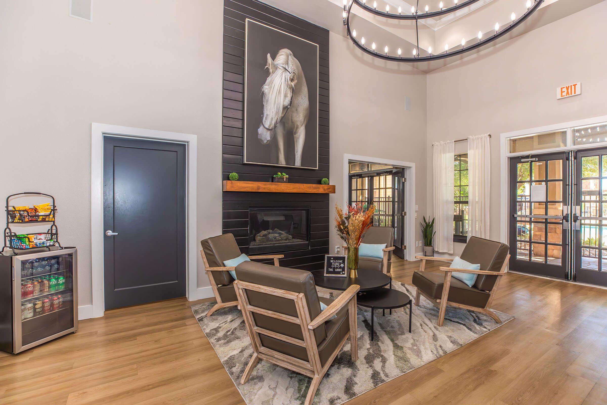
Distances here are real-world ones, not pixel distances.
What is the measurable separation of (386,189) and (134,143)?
17.5 ft

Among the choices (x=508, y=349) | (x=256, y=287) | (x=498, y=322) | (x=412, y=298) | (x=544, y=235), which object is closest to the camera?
(x=256, y=287)

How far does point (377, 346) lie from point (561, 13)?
594 centimetres

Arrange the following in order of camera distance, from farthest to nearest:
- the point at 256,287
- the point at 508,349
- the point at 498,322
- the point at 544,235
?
the point at 544,235 → the point at 498,322 → the point at 508,349 → the point at 256,287

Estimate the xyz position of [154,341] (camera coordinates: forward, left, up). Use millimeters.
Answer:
(2719, 1412, -1313)

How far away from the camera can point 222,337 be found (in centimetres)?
279

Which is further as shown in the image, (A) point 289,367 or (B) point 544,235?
(B) point 544,235

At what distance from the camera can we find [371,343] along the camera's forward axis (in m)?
2.65

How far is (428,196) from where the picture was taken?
21.9ft

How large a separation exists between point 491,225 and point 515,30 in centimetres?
356

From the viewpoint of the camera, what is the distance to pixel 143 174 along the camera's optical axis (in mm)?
3604

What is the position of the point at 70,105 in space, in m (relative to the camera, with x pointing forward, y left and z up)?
(3.14, 2.55, 1.06)

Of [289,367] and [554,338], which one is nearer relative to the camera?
[289,367]

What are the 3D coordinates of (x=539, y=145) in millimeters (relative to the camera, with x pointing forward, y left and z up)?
(5055, -4167, 997)

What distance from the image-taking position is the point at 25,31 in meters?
2.94

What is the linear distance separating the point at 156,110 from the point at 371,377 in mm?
3717

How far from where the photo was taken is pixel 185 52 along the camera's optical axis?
378 centimetres

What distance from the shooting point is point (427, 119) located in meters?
6.80

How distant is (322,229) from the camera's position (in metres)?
5.00

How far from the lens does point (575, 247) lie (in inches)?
183

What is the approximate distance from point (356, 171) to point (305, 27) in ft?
12.6

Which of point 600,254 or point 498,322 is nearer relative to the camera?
point 498,322

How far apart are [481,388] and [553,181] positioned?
4.44 m
